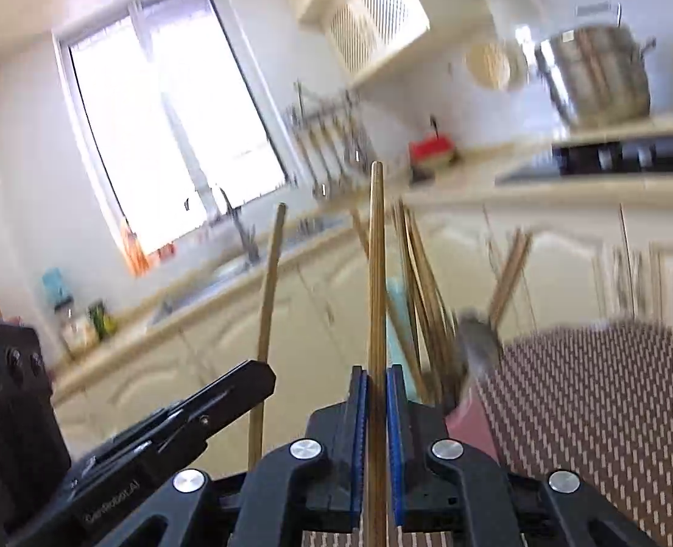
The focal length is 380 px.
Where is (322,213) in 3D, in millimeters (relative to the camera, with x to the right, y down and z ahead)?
(-73, -302, 1862)

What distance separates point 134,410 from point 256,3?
1.926m

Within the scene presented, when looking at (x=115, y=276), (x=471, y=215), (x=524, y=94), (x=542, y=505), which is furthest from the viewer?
(x=115, y=276)

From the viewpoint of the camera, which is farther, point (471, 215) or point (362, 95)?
point (362, 95)

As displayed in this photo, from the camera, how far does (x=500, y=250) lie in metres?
0.959

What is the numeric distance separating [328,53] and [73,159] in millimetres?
1376

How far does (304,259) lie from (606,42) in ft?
3.691

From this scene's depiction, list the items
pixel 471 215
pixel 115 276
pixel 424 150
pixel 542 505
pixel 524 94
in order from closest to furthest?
pixel 542 505 < pixel 471 215 < pixel 524 94 < pixel 115 276 < pixel 424 150

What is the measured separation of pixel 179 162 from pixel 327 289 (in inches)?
39.54

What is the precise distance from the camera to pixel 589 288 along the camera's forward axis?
2.278 feet

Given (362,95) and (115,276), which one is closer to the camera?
(115,276)

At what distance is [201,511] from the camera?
0.216 feet

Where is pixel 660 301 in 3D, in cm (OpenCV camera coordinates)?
(61.4, 5.0, 51.0)

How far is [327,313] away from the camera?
1350 millimetres

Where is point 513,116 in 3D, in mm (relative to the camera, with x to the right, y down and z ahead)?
(717, -663, 1322)

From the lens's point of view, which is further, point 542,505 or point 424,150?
point 424,150

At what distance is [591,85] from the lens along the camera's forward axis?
62.9 centimetres

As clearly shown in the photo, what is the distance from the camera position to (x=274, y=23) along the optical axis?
1.588m

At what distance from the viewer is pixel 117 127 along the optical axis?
1.500 metres

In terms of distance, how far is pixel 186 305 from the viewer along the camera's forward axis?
121.6 centimetres

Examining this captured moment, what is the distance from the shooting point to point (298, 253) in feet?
4.190

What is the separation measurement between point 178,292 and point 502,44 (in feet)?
5.703

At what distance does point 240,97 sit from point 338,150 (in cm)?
58.8
